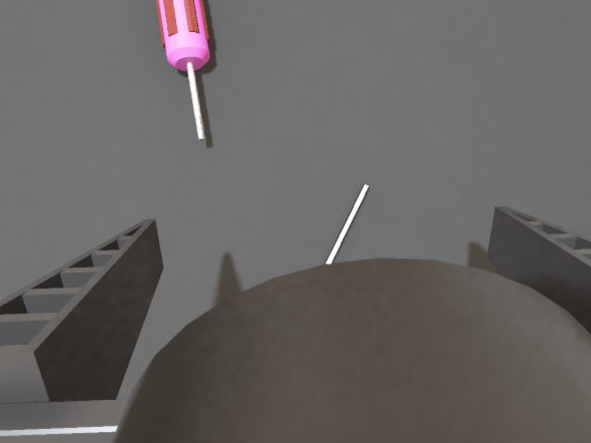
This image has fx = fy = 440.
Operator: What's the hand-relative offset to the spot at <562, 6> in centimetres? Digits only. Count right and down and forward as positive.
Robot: [+11.8, -6.4, +10.6]
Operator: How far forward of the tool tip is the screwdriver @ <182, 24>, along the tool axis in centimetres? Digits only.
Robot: 9.1
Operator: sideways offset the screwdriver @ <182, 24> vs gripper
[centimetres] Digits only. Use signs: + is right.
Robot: -5.6
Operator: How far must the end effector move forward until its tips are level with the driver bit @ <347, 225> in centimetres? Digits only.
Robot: 5.4
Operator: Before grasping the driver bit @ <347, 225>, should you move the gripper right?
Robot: Yes.
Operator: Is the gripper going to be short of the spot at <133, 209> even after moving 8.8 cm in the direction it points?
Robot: No.
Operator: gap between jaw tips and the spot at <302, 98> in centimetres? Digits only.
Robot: 9.3
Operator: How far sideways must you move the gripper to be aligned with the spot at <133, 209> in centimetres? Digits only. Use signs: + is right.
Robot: -8.0
